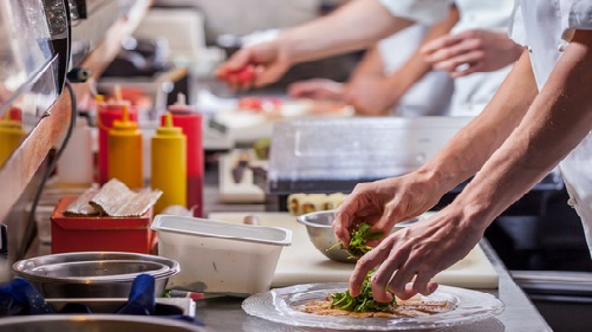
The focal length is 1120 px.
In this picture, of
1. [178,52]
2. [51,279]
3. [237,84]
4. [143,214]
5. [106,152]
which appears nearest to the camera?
[51,279]

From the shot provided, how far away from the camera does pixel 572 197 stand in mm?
2467

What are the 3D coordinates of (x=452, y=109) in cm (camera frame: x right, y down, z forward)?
(72, -26, 518)

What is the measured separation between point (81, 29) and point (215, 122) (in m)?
2.23

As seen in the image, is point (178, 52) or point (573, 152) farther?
point (178, 52)

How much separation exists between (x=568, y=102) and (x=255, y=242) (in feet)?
2.07

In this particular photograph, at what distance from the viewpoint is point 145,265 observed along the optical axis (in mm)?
1880

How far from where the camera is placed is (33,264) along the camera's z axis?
1860 mm

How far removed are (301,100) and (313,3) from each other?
11.8 ft

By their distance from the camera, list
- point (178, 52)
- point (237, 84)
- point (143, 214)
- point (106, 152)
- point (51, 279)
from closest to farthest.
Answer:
point (51, 279) < point (143, 214) < point (106, 152) < point (237, 84) < point (178, 52)

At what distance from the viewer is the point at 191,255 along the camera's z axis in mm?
2096

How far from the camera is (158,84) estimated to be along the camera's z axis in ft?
17.5

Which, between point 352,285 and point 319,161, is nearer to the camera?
point 352,285

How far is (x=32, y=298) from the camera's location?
145 centimetres

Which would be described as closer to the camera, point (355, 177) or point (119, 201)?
point (119, 201)

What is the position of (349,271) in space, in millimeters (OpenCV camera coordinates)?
(112, 219, 2334)

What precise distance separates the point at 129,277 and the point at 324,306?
42cm

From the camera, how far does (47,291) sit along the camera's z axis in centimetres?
174

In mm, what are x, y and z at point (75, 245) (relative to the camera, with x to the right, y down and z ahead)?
(-434, 157, 2201)

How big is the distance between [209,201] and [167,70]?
249 centimetres

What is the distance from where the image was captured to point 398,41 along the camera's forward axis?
5871mm

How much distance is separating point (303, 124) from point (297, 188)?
0.49 meters

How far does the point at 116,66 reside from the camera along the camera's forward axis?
5.83 metres
